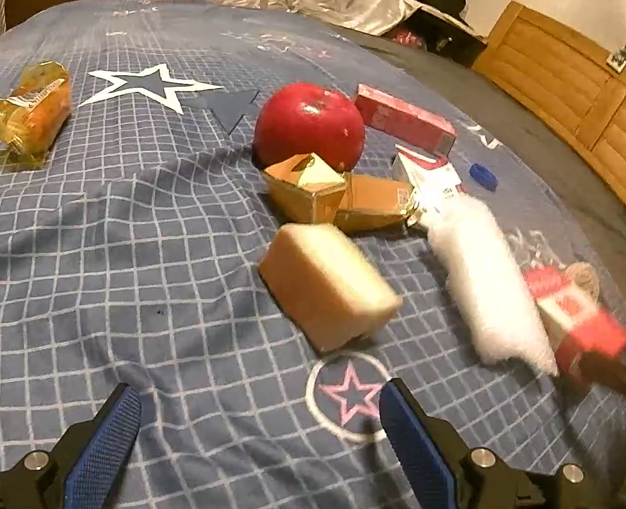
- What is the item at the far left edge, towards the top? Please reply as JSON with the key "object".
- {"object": "orange item in a clear, shiny wrapper"}
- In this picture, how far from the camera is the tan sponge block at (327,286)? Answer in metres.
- The depth is 0.132 metres.
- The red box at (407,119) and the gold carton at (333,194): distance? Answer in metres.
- ~0.265 metres
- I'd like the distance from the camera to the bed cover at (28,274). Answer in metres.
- About 0.119 metres.
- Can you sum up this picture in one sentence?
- A gripper's two fingers reach over a blue checked cloth with stars on it, where various small items such as boxes, a round red object and a pale wedge-shaped block are scattered.
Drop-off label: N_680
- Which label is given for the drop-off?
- N_680
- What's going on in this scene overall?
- An assortment of small things is laid out on a blue fabric with a white grid and star designs, apparently on a bed. A gripper's dark fingers with blue pads come in from the bottom, on either side of an empty patch of cloth. Behind the fabric there is a grey floor and a wooden panel on the right.
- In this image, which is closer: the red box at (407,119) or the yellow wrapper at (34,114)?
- Should be the yellow wrapper.
